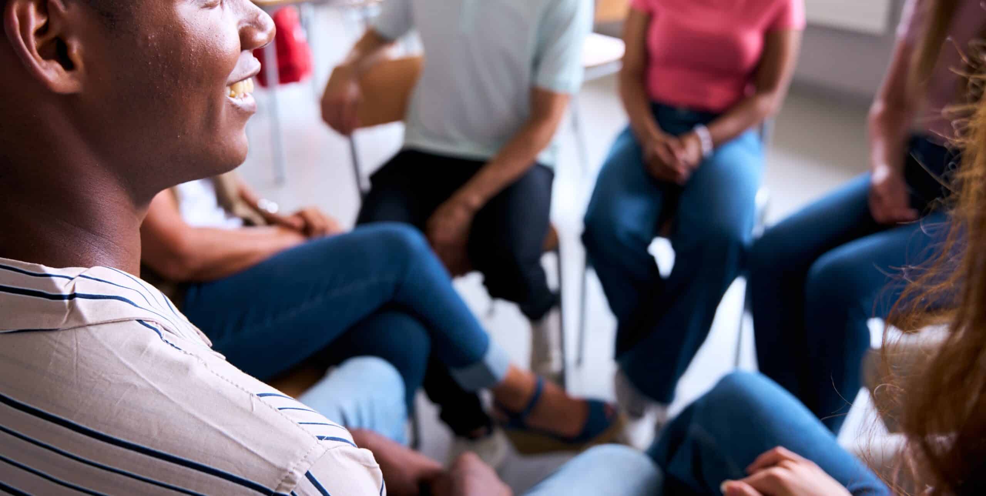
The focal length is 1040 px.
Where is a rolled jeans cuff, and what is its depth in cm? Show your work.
Pixel: (483, 370)
Opposite edges: (458, 384), (509, 356)
Size in pixels = sqrt((509 - 458)^2 + (384 - 356)^2) = 58 px
Actual size ≈ 11.2 cm
Depth = focal length * actual size / size in pixels = 1040 * 11.2 / 58 = 200.8 cm
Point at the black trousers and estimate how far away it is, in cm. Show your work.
Pixel: (487, 246)
Opposite edges: (453, 157), (489, 423)
Size in pixels = sqrt((489 - 453)^2 + (423 - 157)^2) = 268 px
Actual size ≈ 57.3 cm
Depth = focal length * actual size / size in pixels = 1040 * 57.3 / 268 = 222.4 cm
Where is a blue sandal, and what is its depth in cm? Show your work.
Pixel: (552, 442)
Opposite edges: (504, 429), (622, 426)
Size in pixels = sqrt((622 - 504)^2 + (429 - 426)^2) = 118 px
Actual size ≈ 25.0 cm
Depth = focal length * actual size / size in pixels = 1040 * 25.0 / 118 = 220.3 cm
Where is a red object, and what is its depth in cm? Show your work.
Pixel: (288, 48)
Opposite edges: (286, 82), (291, 7)
Size in pixels = sqrt((291 - 286)^2 + (82 - 7)^2) = 75 px
Actual size ≈ 27.2 cm
Depth = focal length * actual size / size in pixels = 1040 * 27.2 / 75 = 377.2 cm
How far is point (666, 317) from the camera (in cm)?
220.1
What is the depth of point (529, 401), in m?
2.127
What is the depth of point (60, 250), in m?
1.188
